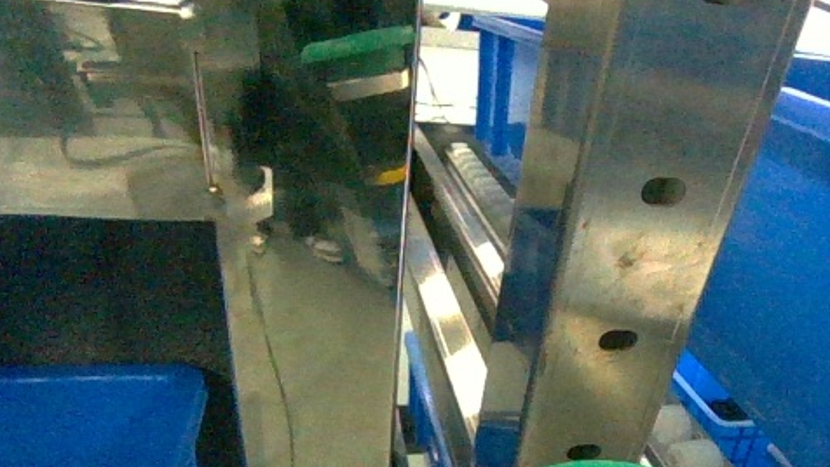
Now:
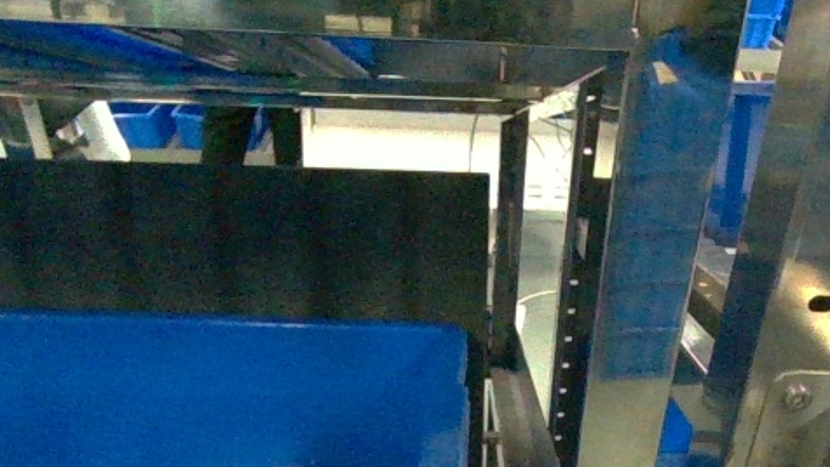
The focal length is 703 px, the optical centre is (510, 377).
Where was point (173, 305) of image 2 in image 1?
out of view
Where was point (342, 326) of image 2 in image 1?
[20, 379]
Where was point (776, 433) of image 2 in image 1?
out of view
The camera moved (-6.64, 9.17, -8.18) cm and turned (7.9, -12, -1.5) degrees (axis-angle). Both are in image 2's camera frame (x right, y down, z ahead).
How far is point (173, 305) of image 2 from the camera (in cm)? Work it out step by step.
Match in image 1: out of view, so can't triangulate
Depth by eye: about 53.6 cm
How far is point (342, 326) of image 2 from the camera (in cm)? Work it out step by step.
Match in image 1: (20, 379)
Lens distortion: small
Without the rotation = (20, 379) rotated by (-7.9, 12, 1.5) degrees = (209, 462)
Parallax in y = 462 - 326 = 136 px
Pixels from centre = 462 - 377 = 85 px
Depth = (focal length * move down - pixels from centre * move ahead) / parallax = (703 * 9.17 - 85 * (-8.18)) / 136 = (6446.51 - (-695.3)) / 136 = 7141.81 / 136 = 52.5 cm
